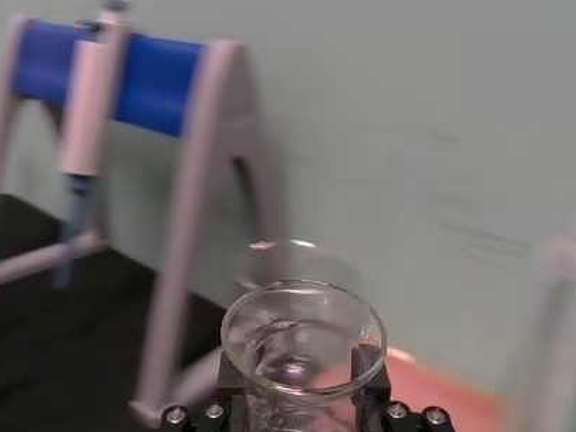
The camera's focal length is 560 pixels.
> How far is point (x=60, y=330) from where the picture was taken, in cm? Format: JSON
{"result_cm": 51.6}
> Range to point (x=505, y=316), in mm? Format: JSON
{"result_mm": 392}
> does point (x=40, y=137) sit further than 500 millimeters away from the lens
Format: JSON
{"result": true}
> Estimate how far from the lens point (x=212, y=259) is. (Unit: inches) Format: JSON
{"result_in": 22.7}
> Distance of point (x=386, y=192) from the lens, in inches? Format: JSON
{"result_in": 16.8}
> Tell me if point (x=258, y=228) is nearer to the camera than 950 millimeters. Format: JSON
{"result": true}
